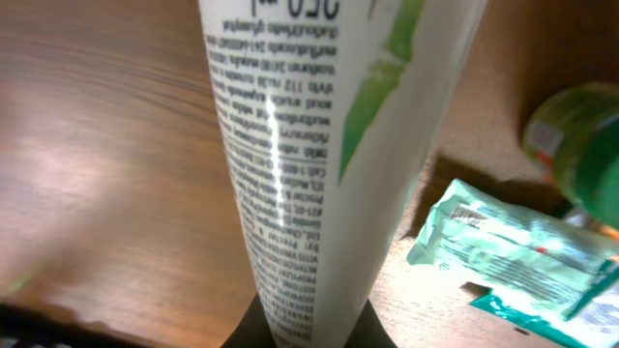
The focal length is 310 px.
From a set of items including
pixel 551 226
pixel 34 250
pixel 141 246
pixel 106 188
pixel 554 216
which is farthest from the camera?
pixel 34 250

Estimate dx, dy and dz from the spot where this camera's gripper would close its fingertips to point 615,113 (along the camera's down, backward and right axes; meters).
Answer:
(-0.066, -0.070, 0.163)

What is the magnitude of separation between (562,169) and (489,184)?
0.068 meters

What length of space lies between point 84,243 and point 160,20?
0.253 meters

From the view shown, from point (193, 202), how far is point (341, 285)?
262mm

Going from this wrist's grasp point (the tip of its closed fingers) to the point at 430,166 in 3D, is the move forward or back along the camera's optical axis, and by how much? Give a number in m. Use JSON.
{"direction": "forward", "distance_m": 0.156}

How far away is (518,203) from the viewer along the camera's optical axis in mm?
254

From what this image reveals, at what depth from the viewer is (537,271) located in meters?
0.233

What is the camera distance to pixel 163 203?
30.0cm

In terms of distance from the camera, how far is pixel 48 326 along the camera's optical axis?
1.328ft

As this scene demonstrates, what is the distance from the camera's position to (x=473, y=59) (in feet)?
0.706

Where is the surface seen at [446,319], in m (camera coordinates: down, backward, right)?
(0.148, -0.315, 0.141)

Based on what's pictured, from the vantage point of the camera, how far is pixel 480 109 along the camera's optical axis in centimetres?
22.8

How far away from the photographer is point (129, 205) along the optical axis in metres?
0.307

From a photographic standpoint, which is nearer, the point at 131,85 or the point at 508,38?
the point at 508,38

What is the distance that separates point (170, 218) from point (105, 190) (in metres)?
0.068

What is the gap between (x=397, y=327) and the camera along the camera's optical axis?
0.328m

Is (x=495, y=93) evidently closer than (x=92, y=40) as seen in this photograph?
Yes

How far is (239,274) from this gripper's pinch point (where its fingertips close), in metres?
0.251

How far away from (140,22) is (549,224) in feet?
1.114

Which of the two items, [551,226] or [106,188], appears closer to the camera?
[551,226]

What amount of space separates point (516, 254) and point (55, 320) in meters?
0.526

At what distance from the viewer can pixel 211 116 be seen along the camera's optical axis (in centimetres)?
25.7

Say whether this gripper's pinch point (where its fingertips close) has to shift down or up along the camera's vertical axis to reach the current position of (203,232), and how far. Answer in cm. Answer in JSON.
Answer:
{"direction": "down", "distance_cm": 2.4}

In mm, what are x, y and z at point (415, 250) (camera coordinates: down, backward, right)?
(68, -273, 95)

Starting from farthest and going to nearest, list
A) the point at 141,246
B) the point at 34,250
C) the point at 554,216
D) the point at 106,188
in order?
the point at 34,250 → the point at 141,246 → the point at 106,188 → the point at 554,216

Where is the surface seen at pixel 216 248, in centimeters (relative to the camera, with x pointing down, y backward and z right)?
(7.6, -31.5, -9.1)
